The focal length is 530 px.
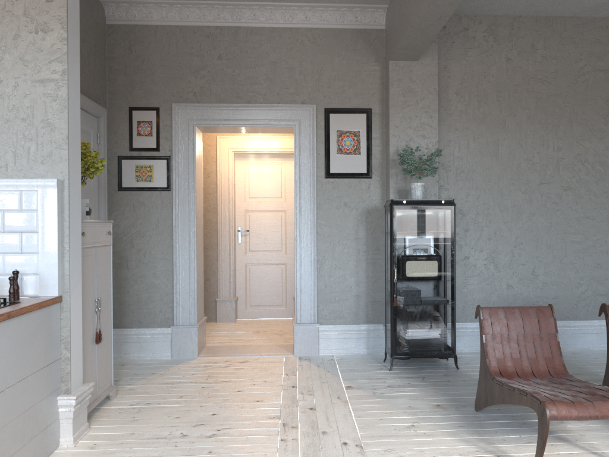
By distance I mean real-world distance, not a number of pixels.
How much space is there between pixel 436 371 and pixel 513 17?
348 cm

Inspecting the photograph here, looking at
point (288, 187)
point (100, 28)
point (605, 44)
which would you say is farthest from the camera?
point (288, 187)

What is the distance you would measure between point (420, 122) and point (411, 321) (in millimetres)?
1839

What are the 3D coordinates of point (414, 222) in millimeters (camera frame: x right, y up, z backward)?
(744, 48, -4505)

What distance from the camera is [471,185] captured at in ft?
17.0

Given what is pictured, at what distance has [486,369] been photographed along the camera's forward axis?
10.9 feet

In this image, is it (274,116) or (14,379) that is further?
(274,116)

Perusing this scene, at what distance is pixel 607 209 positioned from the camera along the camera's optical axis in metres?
5.26

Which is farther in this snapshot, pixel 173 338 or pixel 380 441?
pixel 173 338

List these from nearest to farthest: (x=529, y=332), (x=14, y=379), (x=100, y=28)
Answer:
(x=14, y=379)
(x=529, y=332)
(x=100, y=28)

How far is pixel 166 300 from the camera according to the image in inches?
196

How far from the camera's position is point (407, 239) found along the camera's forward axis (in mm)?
4502

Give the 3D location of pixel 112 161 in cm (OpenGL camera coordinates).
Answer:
(-201, 63, -494)

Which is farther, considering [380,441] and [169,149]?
[169,149]

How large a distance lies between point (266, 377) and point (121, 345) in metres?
1.57

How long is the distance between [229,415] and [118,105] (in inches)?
122

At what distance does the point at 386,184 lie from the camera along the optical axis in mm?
5087

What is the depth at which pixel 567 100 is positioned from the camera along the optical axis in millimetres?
5227

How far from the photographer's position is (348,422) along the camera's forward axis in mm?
3331

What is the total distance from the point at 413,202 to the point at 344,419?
1.95 m

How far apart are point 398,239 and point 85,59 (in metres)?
3.05

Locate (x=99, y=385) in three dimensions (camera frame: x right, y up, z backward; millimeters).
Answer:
(-1548, -1063, -3572)

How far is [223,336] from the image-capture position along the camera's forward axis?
19.5 feet
